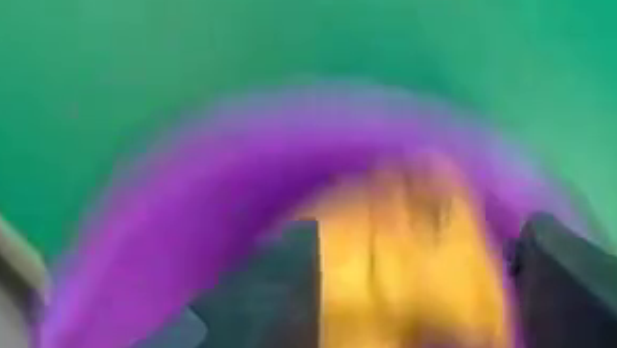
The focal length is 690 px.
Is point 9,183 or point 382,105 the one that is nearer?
point 382,105

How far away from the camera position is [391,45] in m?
0.308

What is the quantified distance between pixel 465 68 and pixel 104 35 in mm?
168

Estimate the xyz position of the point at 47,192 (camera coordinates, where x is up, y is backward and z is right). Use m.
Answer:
(-0.008, -0.347, -0.126)

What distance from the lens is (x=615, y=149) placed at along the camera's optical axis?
11.97 inches

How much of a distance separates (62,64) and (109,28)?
0.096 ft

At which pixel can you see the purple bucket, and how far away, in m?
[138,255], 0.232 m

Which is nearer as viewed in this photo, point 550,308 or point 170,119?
point 550,308

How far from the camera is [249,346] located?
2.57 inches

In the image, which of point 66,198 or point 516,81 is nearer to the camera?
point 516,81

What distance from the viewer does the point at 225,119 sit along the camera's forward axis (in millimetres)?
326

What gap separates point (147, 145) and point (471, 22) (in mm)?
163

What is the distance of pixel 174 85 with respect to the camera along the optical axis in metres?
0.326

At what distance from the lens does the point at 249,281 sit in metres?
0.082

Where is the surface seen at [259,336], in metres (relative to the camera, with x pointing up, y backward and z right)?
(-0.015, -0.067, -0.004)

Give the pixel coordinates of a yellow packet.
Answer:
[393, 300]

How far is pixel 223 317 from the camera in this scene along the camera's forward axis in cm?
7.2

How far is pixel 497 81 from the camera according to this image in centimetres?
30.5

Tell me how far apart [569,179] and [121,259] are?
20.0cm
